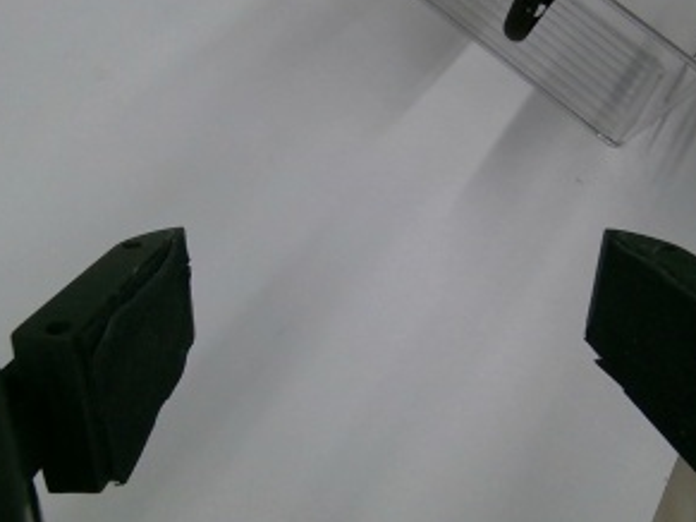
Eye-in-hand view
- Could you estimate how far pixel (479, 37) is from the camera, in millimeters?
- Pixel (479, 37) sits about 335 mm away.
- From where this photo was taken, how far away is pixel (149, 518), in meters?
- Around 0.207 m.
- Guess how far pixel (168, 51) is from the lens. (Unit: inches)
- Close to 11.1 in.
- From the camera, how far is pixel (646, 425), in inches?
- Approximately 10.6 in.
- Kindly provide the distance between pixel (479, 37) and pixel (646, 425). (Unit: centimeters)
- Estimated: 25.2 cm.
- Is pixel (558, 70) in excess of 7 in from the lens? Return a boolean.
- true
